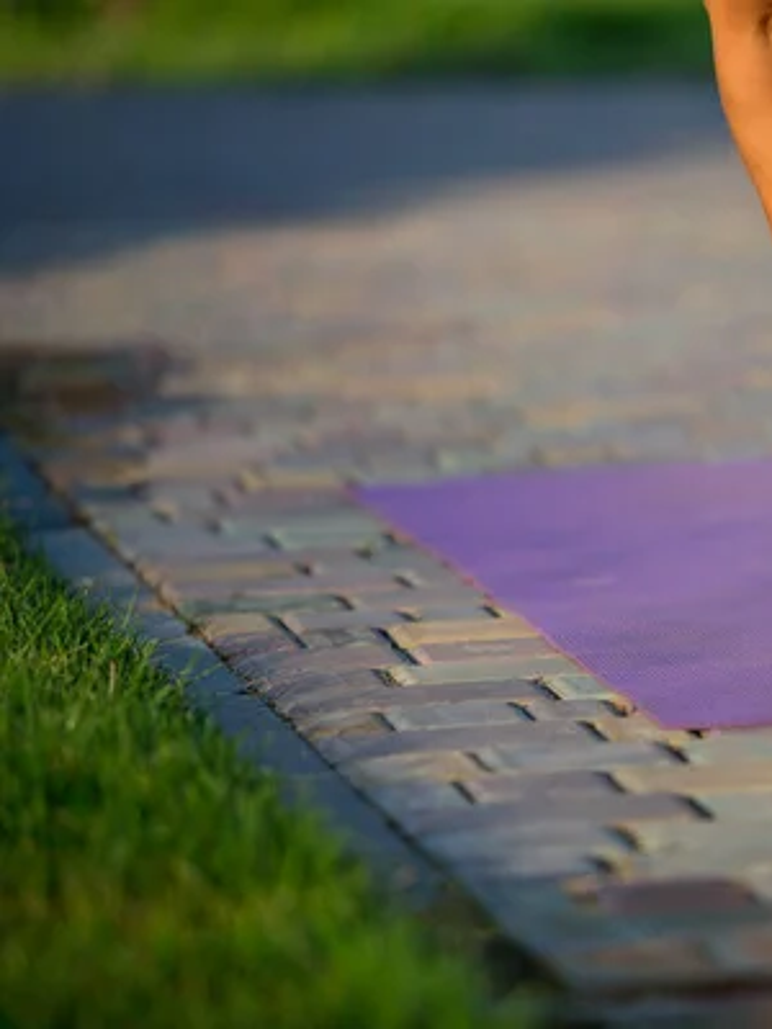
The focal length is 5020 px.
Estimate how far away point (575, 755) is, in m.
5.886
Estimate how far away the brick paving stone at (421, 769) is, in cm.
580.4
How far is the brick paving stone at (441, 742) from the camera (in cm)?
604.2
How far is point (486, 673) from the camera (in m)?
6.630
